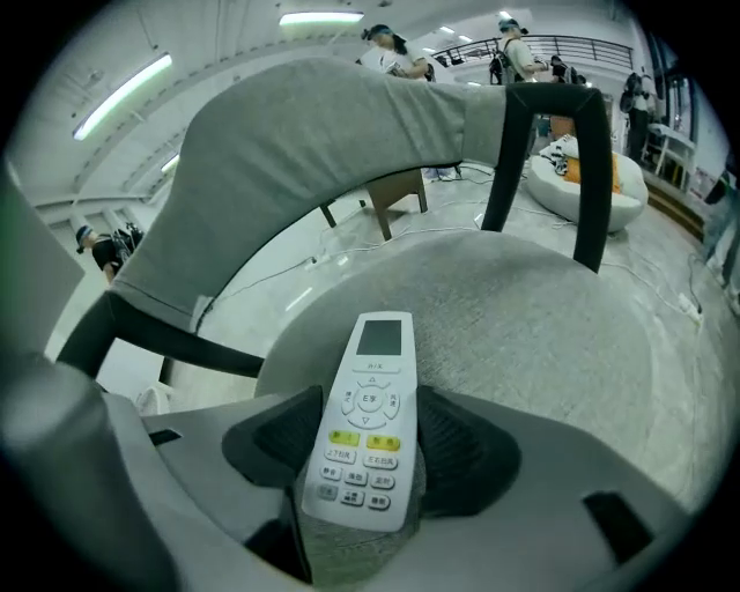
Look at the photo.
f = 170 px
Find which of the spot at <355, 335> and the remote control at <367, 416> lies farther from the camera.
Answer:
The spot at <355, 335>
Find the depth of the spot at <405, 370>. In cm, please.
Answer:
Around 10.4 cm
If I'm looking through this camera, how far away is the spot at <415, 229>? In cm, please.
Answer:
Around 108.5 cm
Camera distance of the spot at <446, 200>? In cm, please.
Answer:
Around 121.2 cm
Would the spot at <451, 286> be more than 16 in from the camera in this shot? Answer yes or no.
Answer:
No
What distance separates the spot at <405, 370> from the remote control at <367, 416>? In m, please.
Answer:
Around 0.036 m
